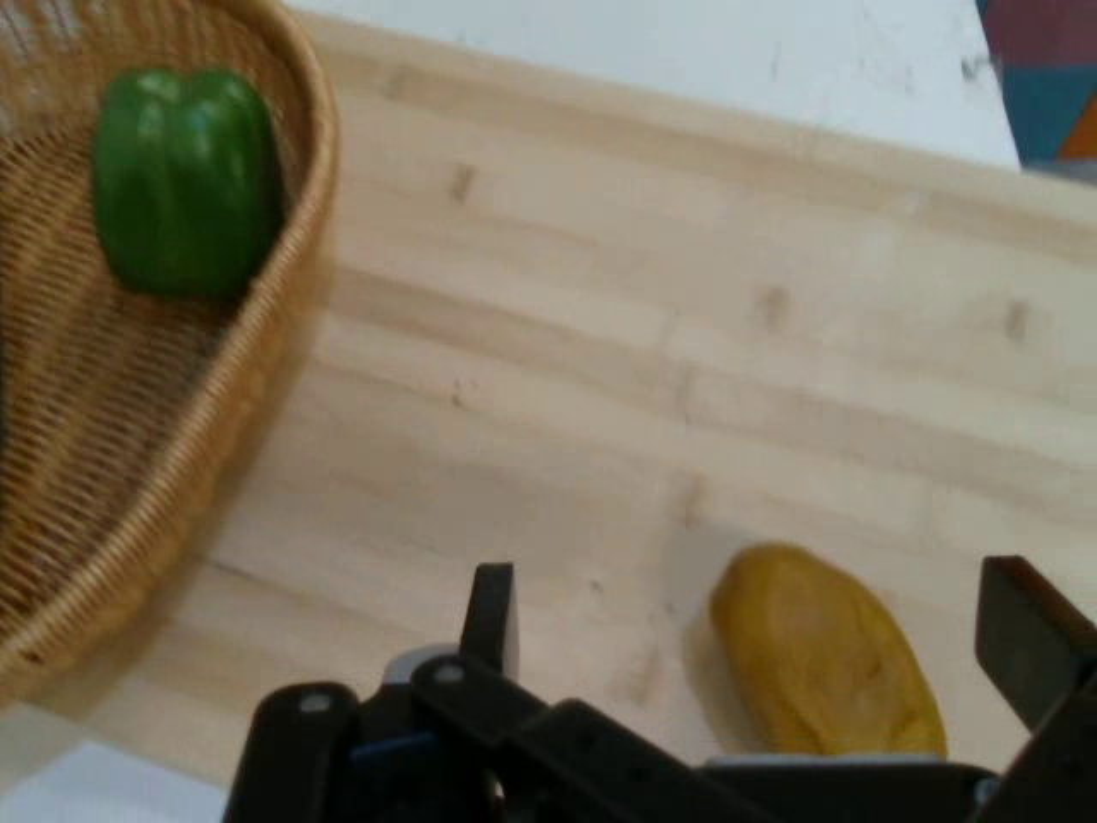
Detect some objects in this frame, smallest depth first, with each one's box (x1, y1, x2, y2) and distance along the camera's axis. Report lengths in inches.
- yellow potato: [710, 544, 946, 756], 12.6 in
- green bell pepper: [93, 69, 281, 300], 15.4 in
- brown wicker basket: [0, 0, 338, 705], 16.7 in

